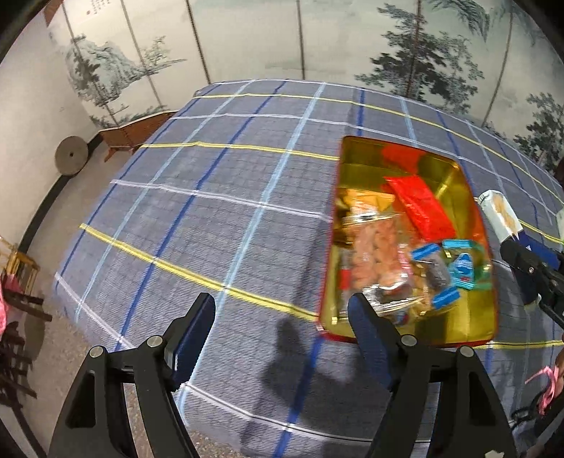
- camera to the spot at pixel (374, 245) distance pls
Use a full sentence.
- From the viewpoint of this photo, the spot at pixel (374, 245) is 0.16m away.
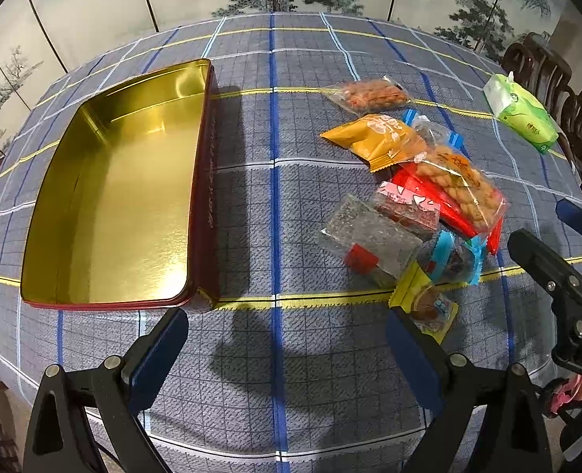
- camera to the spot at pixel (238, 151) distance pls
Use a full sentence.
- From the viewpoint of this photo, the spot at pixel (238, 151) is 0.20m away.
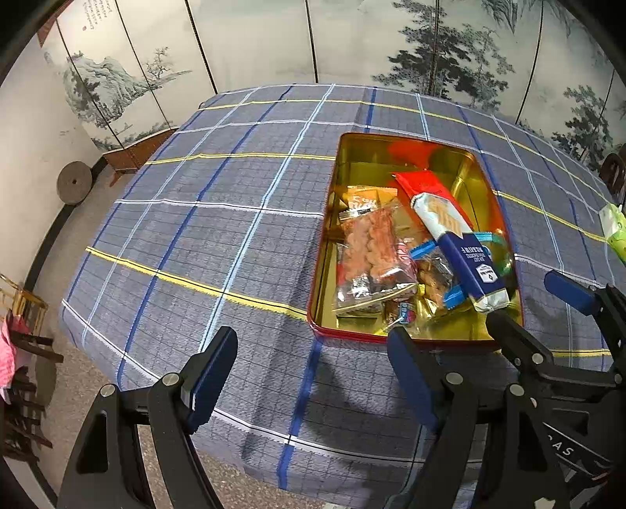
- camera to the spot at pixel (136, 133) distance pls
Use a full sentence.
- From the viewpoint of this photo, the spot at pixel (136, 133) is 1.15m away.
